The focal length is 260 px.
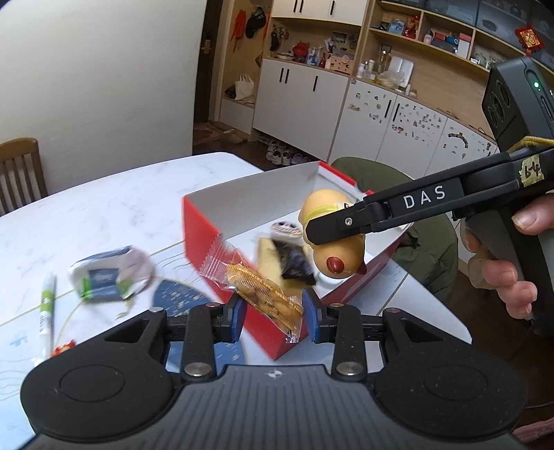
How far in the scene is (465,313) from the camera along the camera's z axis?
1309 mm

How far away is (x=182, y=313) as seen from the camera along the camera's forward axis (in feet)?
0.986

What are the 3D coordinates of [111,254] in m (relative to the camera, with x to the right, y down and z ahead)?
(-0.195, 0.028, 0.265)

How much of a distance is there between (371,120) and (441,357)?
2007 millimetres

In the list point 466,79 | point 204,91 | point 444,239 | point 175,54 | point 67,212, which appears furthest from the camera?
point 204,91

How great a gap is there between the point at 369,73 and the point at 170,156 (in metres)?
1.620

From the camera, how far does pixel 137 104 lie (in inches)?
39.03

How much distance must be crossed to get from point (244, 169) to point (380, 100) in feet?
5.047

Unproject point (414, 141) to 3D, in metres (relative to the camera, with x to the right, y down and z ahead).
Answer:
(0.988, -0.632, 1.563)

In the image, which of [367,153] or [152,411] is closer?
[152,411]

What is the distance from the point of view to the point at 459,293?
4.739ft

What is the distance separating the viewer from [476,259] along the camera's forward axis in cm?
14.5

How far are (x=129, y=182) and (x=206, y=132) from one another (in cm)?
254.5

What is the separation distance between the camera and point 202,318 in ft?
0.300

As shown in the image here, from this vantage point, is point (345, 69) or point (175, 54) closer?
point (175, 54)

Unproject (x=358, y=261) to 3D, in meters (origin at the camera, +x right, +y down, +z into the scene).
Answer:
(0.062, 0.022, 0.184)

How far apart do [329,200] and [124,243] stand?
1.089 ft

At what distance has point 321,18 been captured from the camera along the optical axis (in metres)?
1.590

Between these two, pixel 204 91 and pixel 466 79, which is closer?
pixel 466 79

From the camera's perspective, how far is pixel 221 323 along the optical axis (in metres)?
0.100

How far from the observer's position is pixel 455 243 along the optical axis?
0.537m

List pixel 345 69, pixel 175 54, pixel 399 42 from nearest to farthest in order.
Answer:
1. pixel 175 54
2. pixel 399 42
3. pixel 345 69

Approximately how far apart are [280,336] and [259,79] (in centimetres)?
282.9
